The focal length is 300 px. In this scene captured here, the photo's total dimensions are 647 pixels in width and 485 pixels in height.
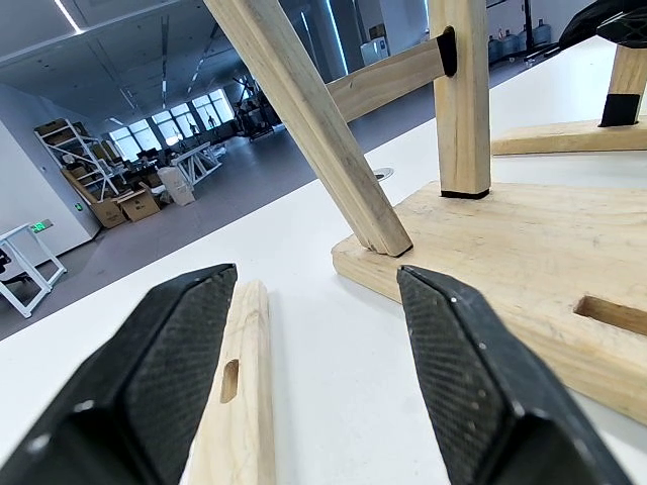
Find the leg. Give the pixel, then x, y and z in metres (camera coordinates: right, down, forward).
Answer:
(238, 403), at (-0.045, 0.077, 0.162)

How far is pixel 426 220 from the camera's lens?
248 mm

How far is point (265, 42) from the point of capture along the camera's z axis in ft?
0.533

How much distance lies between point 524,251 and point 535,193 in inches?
2.86

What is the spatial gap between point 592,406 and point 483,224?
12.3cm

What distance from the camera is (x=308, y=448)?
156 millimetres

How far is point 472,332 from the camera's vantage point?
6.2 centimetres

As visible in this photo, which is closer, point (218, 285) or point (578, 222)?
point (218, 285)

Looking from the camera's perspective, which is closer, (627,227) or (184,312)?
(184,312)

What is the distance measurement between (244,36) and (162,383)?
0.606 feet

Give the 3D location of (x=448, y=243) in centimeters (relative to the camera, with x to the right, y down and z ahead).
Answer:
(8.7, -1.1, 21.2)

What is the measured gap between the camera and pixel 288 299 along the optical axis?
0.274m

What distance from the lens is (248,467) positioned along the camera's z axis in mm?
133

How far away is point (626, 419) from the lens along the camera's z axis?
0.122m

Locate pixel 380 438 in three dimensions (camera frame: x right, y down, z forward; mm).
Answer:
(28, 87, 148)

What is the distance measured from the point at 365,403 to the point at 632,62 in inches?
14.26

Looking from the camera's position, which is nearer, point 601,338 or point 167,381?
point 167,381

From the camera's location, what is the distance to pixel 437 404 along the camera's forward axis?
6.7 cm
